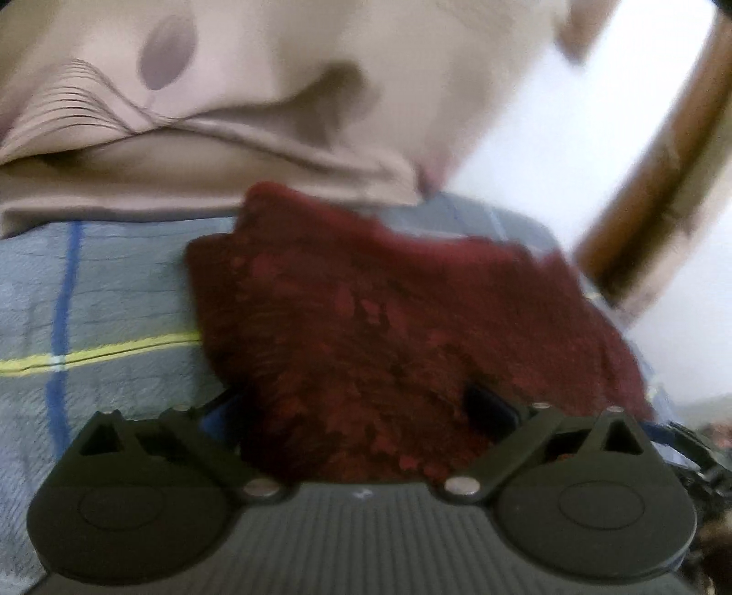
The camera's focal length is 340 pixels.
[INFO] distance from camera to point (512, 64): 13 in.
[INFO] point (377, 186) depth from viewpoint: 14 in.
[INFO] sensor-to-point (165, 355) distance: 5 in.
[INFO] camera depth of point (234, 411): 4 in.
